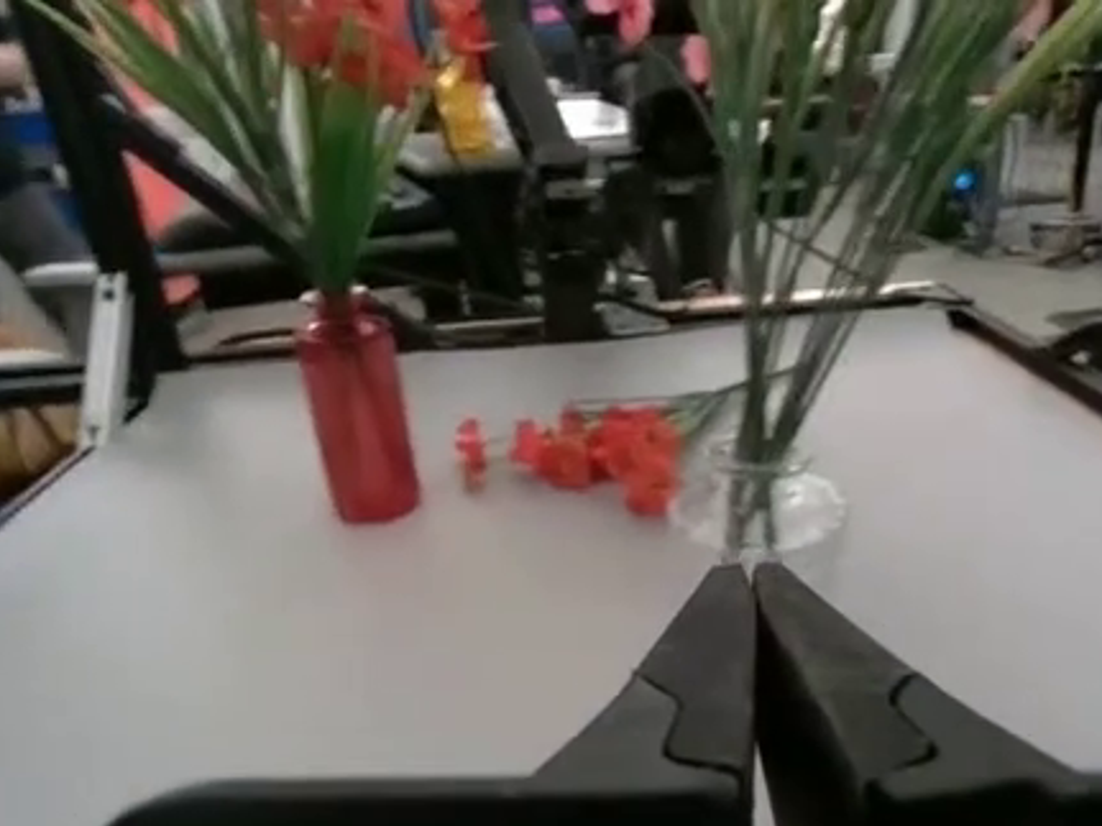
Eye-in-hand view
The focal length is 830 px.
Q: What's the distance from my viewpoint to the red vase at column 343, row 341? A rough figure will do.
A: 0.47 metres
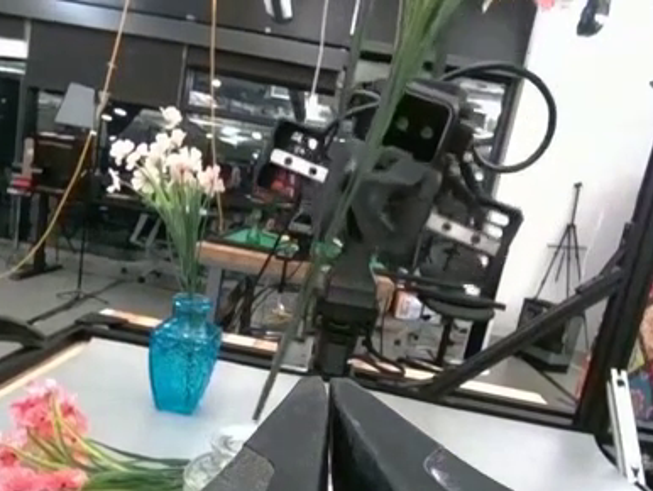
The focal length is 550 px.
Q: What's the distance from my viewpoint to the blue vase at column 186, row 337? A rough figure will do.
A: 0.61 metres
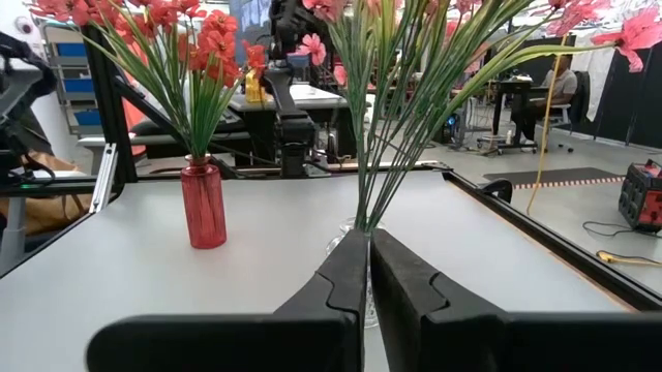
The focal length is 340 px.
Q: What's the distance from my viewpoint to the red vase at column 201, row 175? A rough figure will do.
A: 0.47 metres
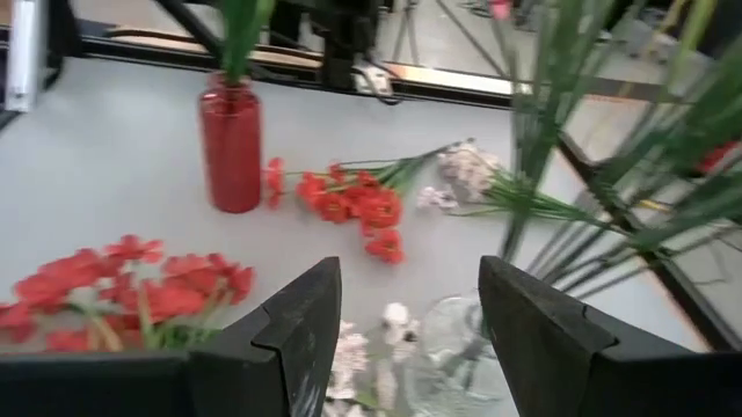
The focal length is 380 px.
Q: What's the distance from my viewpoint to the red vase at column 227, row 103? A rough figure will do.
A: 0.31 metres
